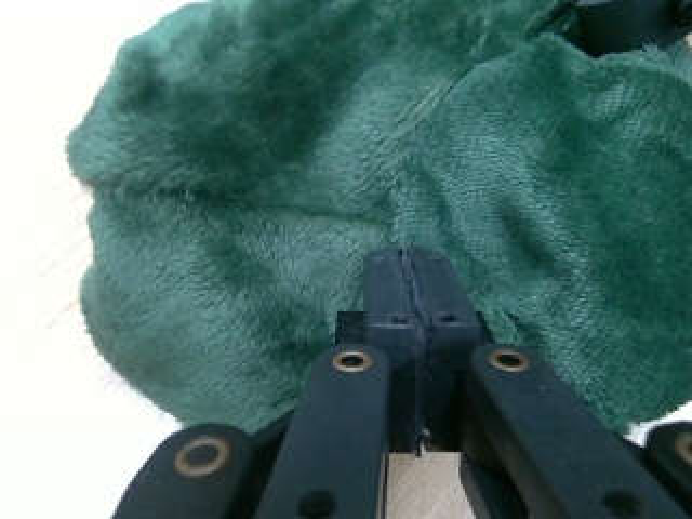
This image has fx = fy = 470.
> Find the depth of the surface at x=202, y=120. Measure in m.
0.104 metres
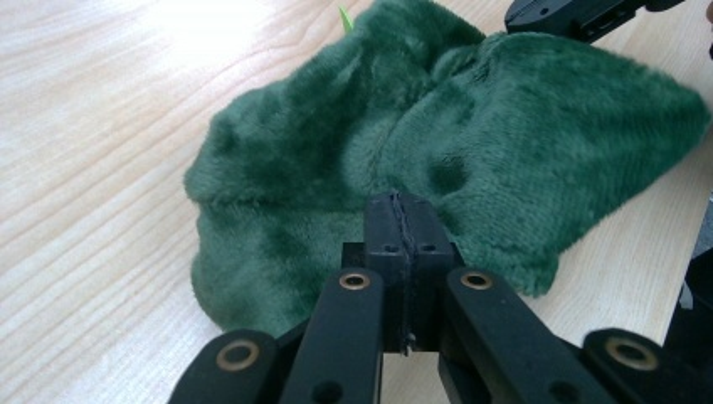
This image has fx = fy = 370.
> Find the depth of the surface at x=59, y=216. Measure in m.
0.160 metres
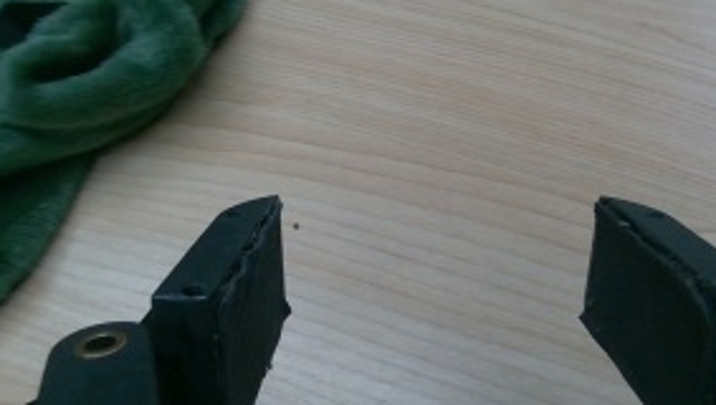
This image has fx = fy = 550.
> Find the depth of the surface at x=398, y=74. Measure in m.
0.208 metres
